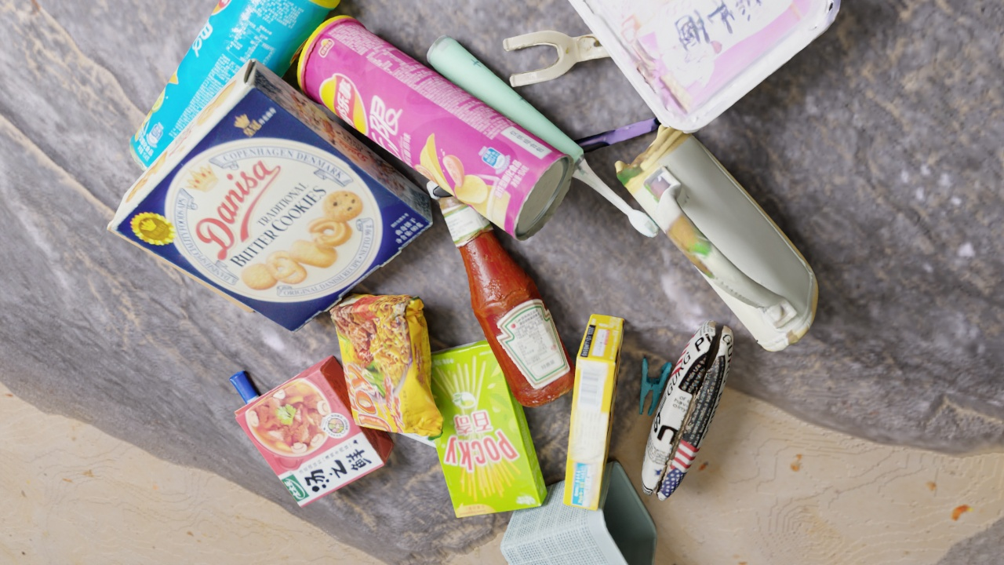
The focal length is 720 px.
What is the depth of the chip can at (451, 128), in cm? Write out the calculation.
Edges: (307, 40), (557, 206)
Actual span across the line of sight ≈ 22.0 cm
Span in the image = √((557 − 307)² + (206 − 40)²) = 300 px
Distance = focal length × actual span ÷ span in the image = 720 × 22.0 ÷ 300 = 52.8 cm
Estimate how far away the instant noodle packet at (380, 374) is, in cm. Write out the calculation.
Edges: (374, 295), (397, 432)
Actual span across the line of sight ≈ 12.4 cm
Span in the image = √((397 − 374)² + (432 − 295)²) = 139 px
Distance = focal length × actual span ÷ span in the image = 720 × 12.4 ÷ 139 = 64.2 cm
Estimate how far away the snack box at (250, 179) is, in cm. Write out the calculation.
Edges: (176, 136), (359, 283)
Actual span across the line of sight ≈ 19.0 cm
Span in the image = √((359 − 176)² + (283 − 136)²) = 235 px
Distance = focal length × actual span ÷ span in the image = 720 × 19.0 ÷ 235 = 58.2 cm
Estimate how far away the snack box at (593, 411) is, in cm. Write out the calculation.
Edges: (603, 314), (579, 508)
Actual span across the line of sight ≈ 16.3 cm
Span in the image = √((603 − 579)² + (508 − 314)²) = 195 px
Distance = focal length × actual span ÷ span in the image = 720 × 16.3 ÷ 195 = 60.2 cm
